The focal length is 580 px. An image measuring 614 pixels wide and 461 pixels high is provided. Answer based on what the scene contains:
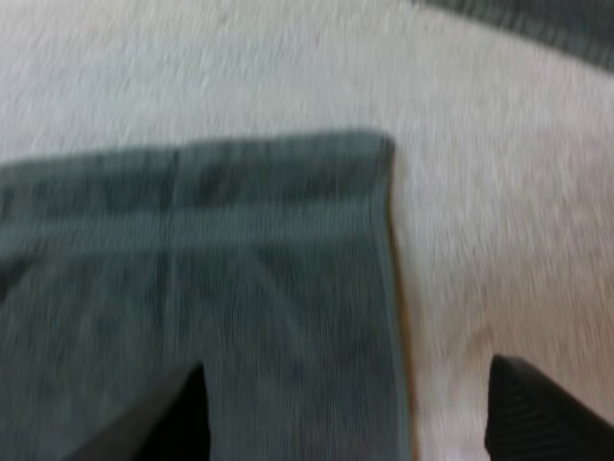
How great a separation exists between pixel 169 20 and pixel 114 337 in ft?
0.64

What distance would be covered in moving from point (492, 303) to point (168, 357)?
0.17 meters

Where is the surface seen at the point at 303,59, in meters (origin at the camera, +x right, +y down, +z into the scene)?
(-0.006, -0.107, 0.347)

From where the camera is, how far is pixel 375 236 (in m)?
0.31

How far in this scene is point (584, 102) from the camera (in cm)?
31.5

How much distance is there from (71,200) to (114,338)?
8.9 centimetres

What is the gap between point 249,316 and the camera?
0.31m

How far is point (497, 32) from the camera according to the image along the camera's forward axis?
0.33 metres

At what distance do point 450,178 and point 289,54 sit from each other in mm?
121

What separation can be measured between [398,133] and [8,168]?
0.794 ft

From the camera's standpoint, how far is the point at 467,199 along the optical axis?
1.044 feet

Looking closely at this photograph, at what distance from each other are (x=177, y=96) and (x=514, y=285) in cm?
22.4

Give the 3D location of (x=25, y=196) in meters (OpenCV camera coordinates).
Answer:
(-0.175, -0.026, 0.357)

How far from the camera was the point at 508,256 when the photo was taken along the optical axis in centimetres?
30.7

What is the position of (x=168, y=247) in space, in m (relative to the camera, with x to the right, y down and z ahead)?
(-0.082, 0.005, 0.330)

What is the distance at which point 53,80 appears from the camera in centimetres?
37.8

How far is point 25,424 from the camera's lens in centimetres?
32.7

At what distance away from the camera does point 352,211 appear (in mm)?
313
